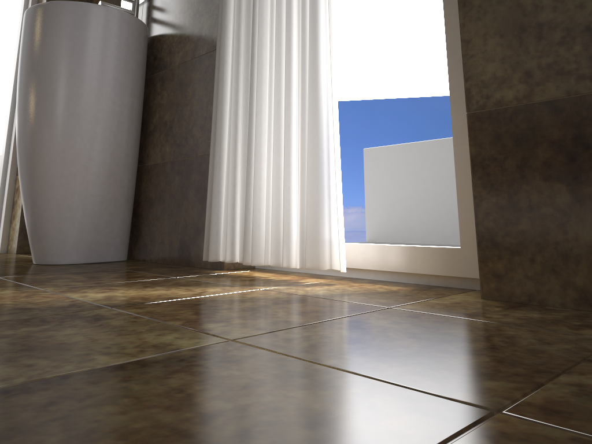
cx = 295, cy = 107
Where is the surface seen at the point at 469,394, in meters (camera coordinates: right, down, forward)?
(0.15, 0.24, 0.42)

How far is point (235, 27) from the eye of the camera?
5.08 feet

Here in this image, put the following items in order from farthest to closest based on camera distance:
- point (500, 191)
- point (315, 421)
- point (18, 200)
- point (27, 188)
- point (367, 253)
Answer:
point (18, 200) > point (27, 188) > point (367, 253) > point (500, 191) > point (315, 421)

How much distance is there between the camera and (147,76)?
2.03 m

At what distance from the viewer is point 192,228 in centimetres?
164

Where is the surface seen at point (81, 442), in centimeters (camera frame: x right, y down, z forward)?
(-14, 22, 33)

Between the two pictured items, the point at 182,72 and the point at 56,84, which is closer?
the point at 56,84

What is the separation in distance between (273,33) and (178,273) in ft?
2.41

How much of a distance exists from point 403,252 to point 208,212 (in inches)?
23.7

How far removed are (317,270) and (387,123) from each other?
1458cm

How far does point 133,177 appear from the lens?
1863 mm

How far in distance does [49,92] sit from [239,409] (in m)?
1.56

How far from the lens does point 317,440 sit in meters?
0.33

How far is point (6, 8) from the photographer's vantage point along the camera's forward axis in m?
2.77

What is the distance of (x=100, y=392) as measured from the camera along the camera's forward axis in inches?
16.7

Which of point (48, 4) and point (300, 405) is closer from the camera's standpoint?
point (300, 405)

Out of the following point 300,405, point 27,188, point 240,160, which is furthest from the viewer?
point 27,188

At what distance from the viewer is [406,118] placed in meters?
15.6

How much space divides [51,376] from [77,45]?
1.44 m

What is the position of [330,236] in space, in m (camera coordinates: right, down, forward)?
(0.08, 0.31, 1.21)

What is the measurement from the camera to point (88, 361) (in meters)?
0.52

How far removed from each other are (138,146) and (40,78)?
416 millimetres
